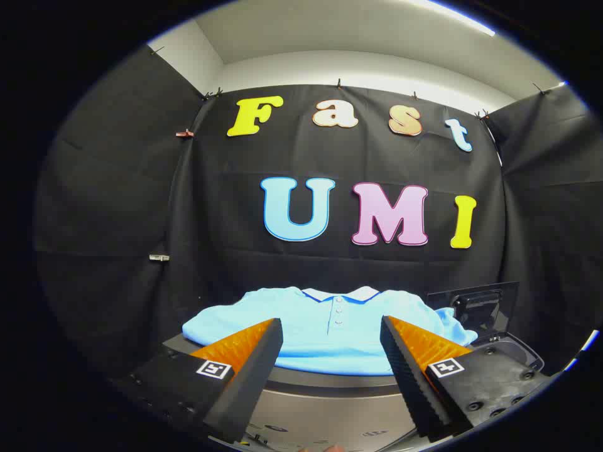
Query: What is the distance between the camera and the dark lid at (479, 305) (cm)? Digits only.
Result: 34.5
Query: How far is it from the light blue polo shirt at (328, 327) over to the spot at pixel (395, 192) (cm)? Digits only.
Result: 78.1
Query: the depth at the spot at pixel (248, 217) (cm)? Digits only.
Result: 90.2
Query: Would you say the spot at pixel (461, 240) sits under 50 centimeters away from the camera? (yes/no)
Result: No
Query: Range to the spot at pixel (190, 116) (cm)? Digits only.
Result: 90.4
